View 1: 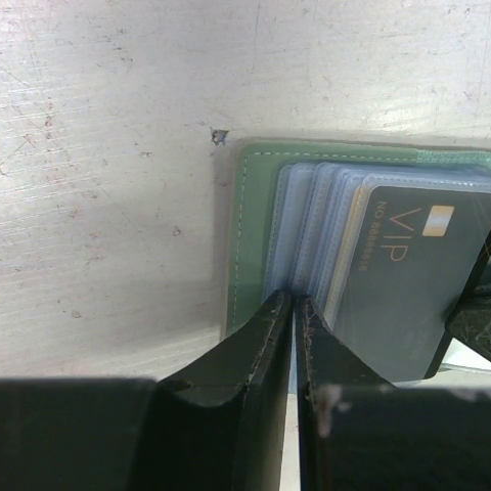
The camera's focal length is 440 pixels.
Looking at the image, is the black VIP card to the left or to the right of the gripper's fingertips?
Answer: right
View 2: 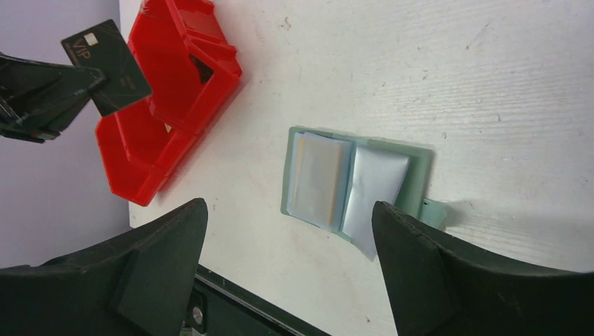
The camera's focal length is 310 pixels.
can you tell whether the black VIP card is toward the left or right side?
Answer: left
